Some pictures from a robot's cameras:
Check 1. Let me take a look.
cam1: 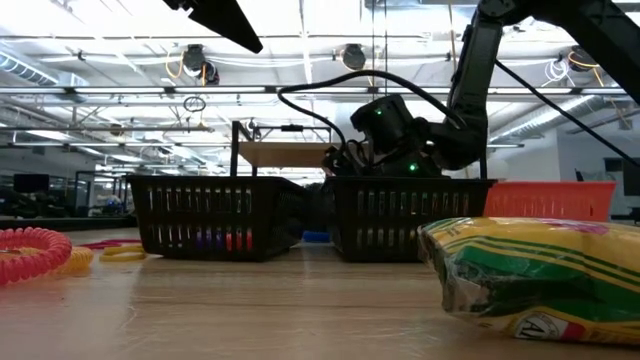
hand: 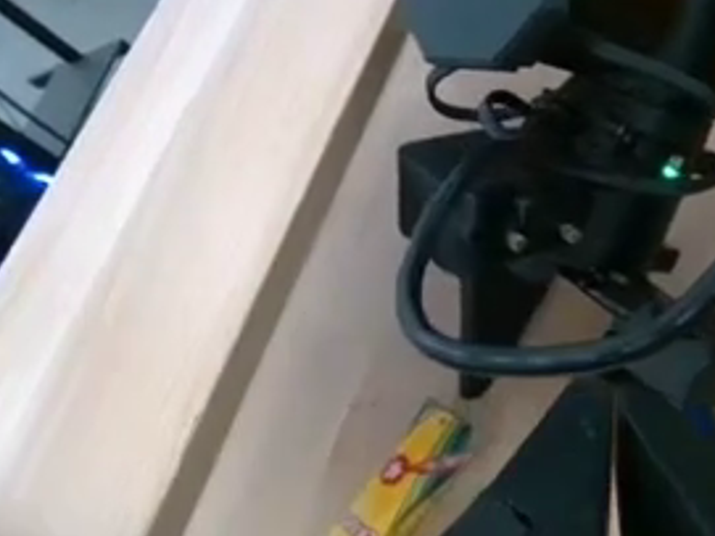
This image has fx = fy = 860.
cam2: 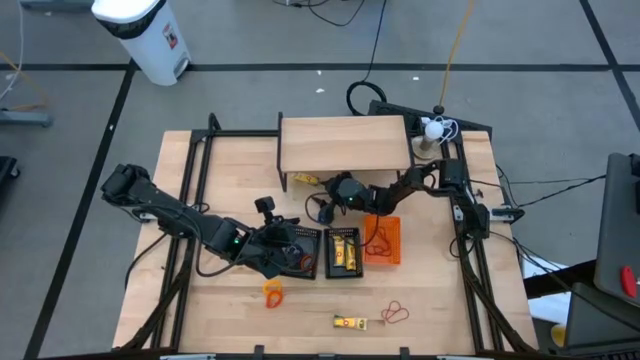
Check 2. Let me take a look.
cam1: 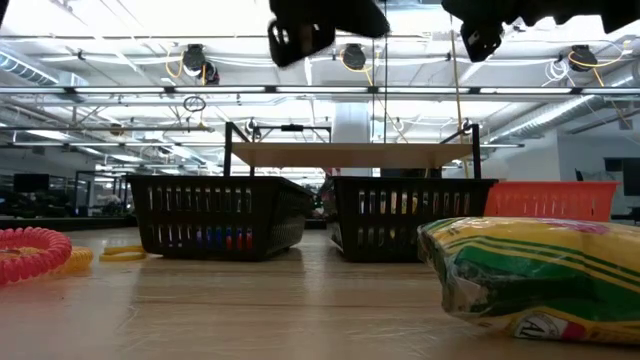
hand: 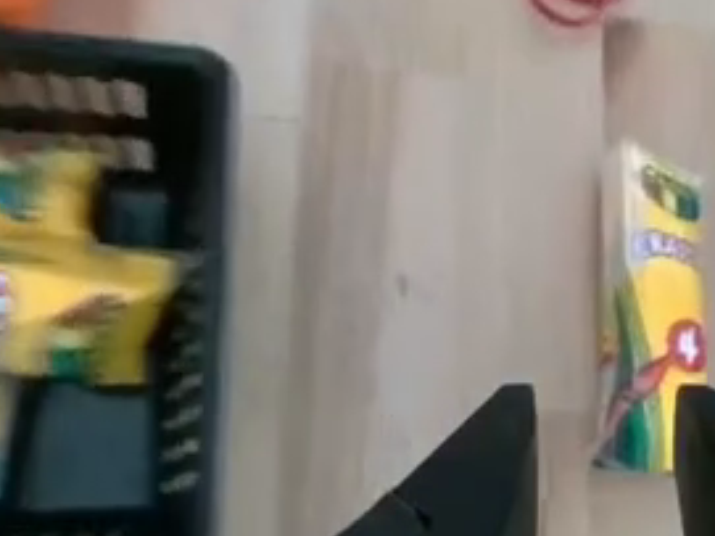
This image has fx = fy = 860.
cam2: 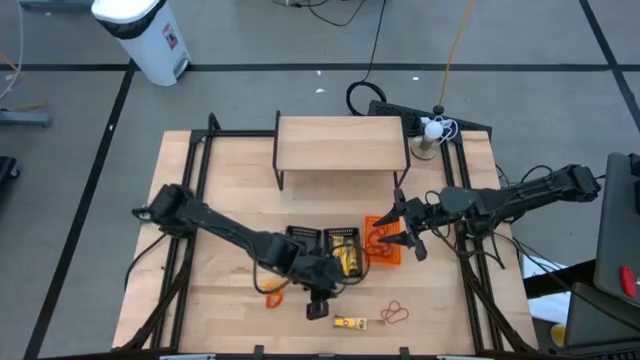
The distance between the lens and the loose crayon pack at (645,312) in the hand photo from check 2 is 22.2 cm.
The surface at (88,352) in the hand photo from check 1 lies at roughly 33.3 cm from the camera.
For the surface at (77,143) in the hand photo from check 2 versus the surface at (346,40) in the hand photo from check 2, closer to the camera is the surface at (77,143) in the hand photo from check 2.
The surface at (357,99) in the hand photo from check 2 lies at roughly 25.6 cm from the camera.
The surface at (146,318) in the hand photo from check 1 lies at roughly 31.9 cm from the camera.
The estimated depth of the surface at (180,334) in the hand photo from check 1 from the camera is 30.0 cm.
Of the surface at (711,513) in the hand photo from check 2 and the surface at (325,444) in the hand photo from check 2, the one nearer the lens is the surface at (711,513) in the hand photo from check 2.
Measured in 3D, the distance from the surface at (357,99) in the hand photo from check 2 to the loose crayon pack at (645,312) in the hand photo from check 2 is 10.4 cm.
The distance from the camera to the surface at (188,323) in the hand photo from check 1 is 29.9 cm.
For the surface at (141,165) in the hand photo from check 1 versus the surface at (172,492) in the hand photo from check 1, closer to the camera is the surface at (172,492) in the hand photo from check 1.
